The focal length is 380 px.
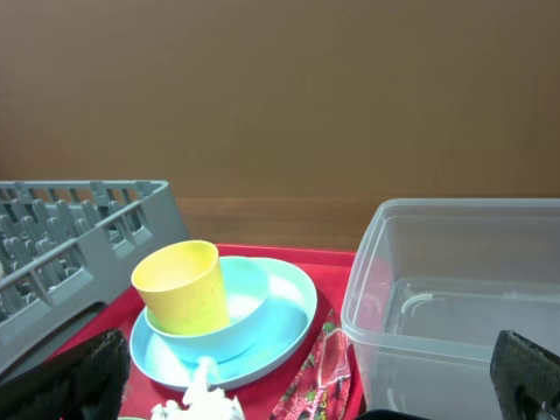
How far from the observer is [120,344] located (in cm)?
9.5

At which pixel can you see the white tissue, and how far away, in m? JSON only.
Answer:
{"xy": [200, 396], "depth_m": 0.284}

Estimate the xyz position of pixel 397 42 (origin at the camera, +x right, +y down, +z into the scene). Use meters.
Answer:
(0.163, -0.231, 0.508)

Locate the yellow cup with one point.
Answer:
[179, 286]

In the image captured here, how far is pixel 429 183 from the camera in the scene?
58.3 centimetres

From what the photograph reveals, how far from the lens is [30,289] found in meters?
0.383

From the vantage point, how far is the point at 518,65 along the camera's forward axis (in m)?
0.467

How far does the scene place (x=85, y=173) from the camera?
84.0cm

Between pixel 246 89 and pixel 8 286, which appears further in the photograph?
pixel 246 89

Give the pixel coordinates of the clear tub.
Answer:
(525, 291)

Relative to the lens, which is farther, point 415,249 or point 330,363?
point 415,249

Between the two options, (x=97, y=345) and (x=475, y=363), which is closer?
(x=97, y=345)

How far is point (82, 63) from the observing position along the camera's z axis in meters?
0.709

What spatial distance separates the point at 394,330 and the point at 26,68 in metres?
0.822

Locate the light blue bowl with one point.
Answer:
(252, 306)

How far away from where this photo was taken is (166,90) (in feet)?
2.209

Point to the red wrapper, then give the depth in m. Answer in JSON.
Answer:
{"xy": [316, 379], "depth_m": 0.300}

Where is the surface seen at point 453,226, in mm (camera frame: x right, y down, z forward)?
(159, 15, 333)

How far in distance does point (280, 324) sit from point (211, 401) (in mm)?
110

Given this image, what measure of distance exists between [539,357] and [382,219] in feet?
0.862

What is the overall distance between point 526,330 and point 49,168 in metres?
0.935

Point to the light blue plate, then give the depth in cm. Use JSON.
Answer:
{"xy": [285, 333], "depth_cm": 35.7}

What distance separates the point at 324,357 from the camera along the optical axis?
31.6cm
